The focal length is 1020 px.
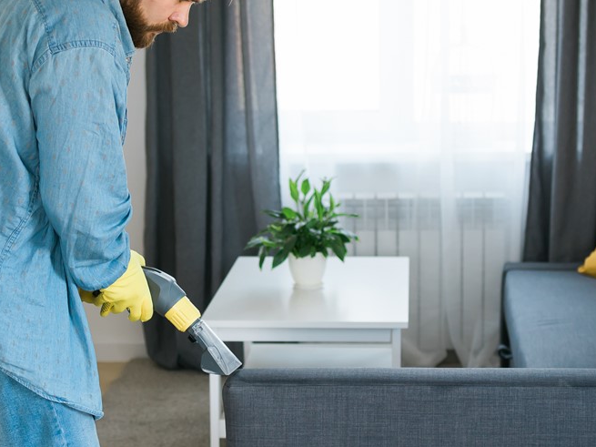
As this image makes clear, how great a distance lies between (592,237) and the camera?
3.46 m

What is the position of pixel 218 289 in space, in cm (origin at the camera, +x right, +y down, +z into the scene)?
(-25, 21, 330)

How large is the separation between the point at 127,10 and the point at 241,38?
6.06 ft

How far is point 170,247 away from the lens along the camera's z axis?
3.71 meters

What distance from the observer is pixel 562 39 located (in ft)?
10.9

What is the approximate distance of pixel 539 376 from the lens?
5.93ft

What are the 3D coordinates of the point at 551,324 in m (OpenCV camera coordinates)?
(0.69, 0.28, 2.77)

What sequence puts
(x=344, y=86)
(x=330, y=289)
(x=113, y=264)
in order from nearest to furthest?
(x=113, y=264) < (x=330, y=289) < (x=344, y=86)

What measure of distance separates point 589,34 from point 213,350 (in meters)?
2.05

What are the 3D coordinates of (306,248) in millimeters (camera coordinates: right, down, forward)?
(24, 73, 2933)

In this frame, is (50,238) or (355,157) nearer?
(50,238)

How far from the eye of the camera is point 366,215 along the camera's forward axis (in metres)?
3.66

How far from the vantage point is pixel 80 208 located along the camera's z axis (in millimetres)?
1503

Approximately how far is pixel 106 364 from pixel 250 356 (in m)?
1.13

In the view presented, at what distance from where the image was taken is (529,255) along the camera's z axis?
355 cm

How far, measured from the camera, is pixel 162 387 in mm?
3573

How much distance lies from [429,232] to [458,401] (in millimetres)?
1869

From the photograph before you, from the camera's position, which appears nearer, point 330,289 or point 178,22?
point 178,22

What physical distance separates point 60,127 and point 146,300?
40cm

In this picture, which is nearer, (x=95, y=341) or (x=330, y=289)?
(x=330, y=289)

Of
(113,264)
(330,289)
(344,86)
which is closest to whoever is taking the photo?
(113,264)

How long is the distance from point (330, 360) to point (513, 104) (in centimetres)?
119

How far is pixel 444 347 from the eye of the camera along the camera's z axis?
3.73 meters
